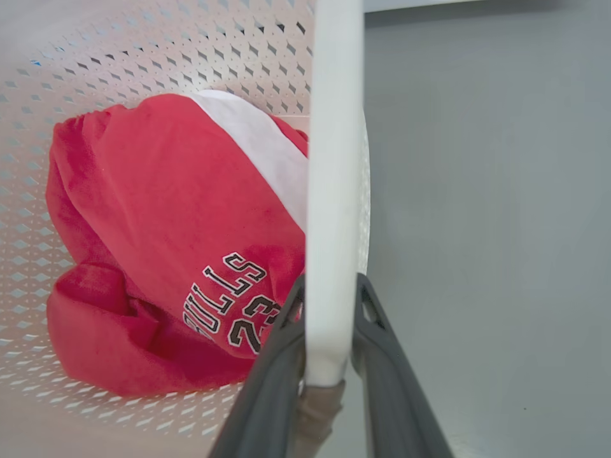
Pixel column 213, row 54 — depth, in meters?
It's 0.213 m away.
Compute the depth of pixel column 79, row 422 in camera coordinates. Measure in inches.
Somewhere near 6.0 in.
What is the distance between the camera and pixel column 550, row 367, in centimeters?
20.7 cm.
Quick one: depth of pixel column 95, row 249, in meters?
Somewhere near 0.198 m.
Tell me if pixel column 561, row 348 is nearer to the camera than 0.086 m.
Nope.
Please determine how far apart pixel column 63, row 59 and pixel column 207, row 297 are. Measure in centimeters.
It comes to 19.9 cm.
